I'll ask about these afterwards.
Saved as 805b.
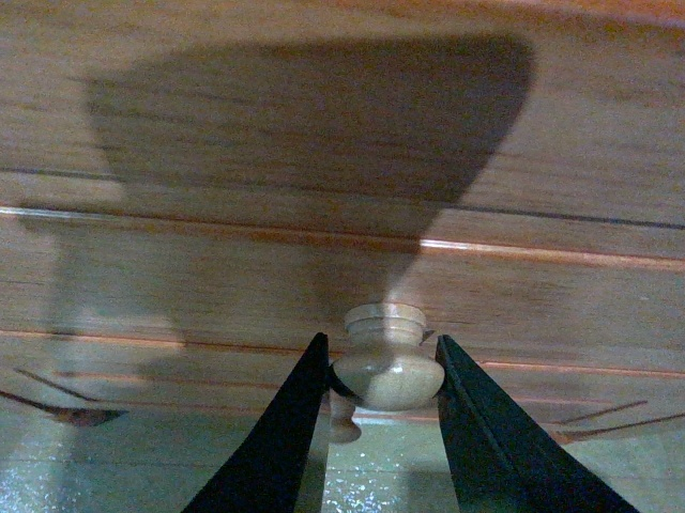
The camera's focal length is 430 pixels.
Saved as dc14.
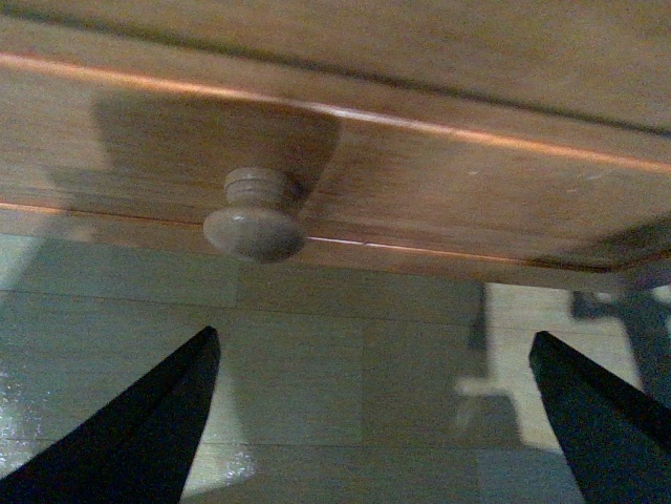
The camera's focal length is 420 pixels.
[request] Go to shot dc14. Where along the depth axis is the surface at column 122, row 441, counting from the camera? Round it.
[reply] The distance from the camera to the surface at column 122, row 441 is 6 centimetres.
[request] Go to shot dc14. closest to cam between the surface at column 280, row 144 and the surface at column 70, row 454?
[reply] The nearer to the camera, of the surface at column 280, row 144 and the surface at column 70, row 454, is the surface at column 70, row 454.
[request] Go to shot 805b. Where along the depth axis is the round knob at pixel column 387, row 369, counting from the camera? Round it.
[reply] Looking through the camera, the round knob at pixel column 387, row 369 is about 8 centimetres away.
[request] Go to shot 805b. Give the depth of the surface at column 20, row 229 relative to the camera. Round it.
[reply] Looking through the camera, the surface at column 20, row 229 is about 7 centimetres away.
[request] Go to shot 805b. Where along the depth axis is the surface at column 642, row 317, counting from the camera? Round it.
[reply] The z-distance from the camera to the surface at column 642, row 317 is 10 centimetres.
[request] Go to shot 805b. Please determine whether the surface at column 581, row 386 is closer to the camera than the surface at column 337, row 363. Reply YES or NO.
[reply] NO.
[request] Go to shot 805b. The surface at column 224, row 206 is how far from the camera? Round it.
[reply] The surface at column 224, row 206 lies at roughly 6 centimetres from the camera.
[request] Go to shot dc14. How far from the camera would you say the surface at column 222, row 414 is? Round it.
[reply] From the lens, the surface at column 222, row 414 is about 35 centimetres away.
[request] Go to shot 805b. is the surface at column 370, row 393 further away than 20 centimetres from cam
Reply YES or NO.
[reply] NO.
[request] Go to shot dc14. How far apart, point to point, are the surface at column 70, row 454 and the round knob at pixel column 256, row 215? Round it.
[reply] The straight-line distance between the surface at column 70, row 454 and the round knob at pixel column 256, row 215 is 5 centimetres.
